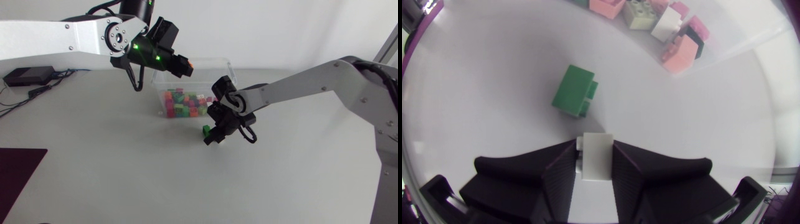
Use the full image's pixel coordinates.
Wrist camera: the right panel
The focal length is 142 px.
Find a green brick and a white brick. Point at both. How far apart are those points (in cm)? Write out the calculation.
Green brick: pixel (575, 91), depth ≈ 9.1 cm
White brick: pixel (596, 155), depth ≈ 8.8 cm
Gap across the image ≈ 4.3 cm
Depth gap = 9.1 − 8.8 = 0.3 cm
Total distance = √(gap across the image² + depth gap²) = √(4.3² + 0.3²) = 4.3 cm
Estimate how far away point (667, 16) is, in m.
0.11
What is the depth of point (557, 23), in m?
0.14
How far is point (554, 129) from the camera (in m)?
0.12
